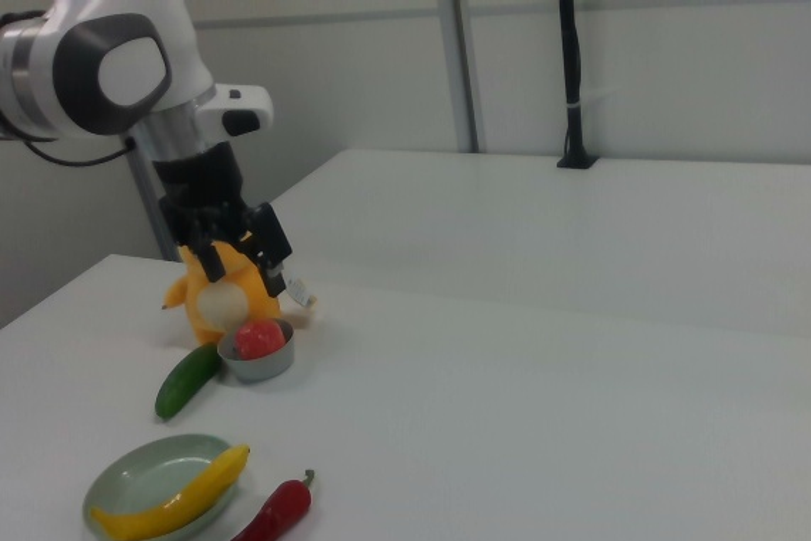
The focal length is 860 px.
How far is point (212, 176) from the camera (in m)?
0.82
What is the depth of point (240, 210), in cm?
84.8
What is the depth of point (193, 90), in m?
0.77
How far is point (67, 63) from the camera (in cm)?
65.5
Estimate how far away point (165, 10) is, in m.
0.73
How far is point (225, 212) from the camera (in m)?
0.85
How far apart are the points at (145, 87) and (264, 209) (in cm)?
17.0
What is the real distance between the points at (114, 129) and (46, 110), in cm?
5.1
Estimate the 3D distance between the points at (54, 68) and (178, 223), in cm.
27.0
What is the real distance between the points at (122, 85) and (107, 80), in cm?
1.5
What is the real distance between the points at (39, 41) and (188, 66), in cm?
13.3
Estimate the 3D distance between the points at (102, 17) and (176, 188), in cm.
17.7
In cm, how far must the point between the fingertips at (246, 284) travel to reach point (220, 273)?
4.3
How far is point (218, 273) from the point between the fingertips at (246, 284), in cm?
4.3
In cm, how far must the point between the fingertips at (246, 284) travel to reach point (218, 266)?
4.5
